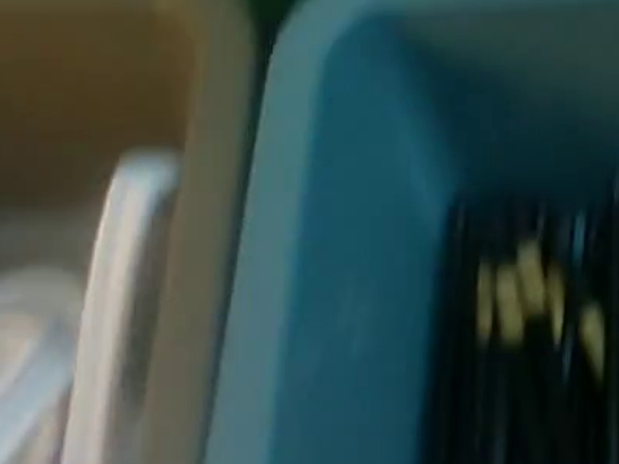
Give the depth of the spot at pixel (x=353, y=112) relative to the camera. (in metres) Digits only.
0.354

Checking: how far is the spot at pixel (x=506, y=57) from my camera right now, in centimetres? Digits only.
35.8

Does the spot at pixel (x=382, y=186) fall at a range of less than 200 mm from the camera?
No.

